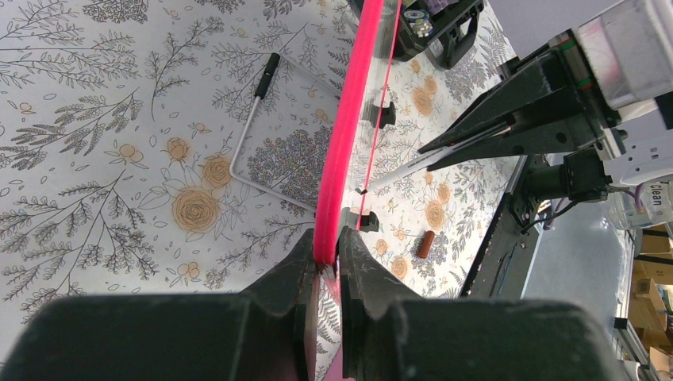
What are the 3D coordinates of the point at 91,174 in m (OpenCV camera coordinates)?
(-0.188, -0.015, 0.258)

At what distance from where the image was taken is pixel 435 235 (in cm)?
48.4

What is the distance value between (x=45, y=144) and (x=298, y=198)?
0.210m

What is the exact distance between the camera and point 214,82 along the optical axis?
328 millimetres

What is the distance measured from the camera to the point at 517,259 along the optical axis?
0.599 m

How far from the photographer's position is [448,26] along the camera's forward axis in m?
0.490

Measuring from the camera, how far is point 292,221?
353 mm

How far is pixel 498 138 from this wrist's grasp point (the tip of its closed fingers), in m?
0.159

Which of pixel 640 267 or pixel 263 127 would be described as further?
pixel 640 267

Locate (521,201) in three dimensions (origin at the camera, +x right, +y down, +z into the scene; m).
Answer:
(0.340, 0.013, 0.630)

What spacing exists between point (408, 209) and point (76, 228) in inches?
14.01

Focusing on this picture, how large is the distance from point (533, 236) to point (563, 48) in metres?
0.546

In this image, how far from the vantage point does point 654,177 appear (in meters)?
0.489

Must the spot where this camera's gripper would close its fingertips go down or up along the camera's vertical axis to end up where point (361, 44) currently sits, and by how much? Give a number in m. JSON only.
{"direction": "up", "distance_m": 0.066}

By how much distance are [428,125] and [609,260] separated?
72.4 centimetres

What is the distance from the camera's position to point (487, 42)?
2.204ft

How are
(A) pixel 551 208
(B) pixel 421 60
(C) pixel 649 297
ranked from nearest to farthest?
(B) pixel 421 60 < (A) pixel 551 208 < (C) pixel 649 297

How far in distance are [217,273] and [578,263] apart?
79.8 centimetres

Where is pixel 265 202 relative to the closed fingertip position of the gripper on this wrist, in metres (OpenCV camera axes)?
(-0.070, -0.011, 0.189)

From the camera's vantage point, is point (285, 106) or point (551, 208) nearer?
point (285, 106)

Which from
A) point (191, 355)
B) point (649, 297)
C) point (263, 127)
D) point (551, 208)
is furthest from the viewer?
point (649, 297)

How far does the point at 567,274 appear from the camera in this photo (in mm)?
713

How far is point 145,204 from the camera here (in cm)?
27.6

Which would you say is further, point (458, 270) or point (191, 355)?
point (458, 270)

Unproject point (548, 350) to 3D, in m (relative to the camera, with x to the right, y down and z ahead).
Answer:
(0.019, 0.014, 0.031)

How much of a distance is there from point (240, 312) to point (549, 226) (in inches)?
31.30

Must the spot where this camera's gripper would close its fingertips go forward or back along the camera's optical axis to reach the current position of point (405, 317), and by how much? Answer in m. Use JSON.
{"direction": "back", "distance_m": 0.117}
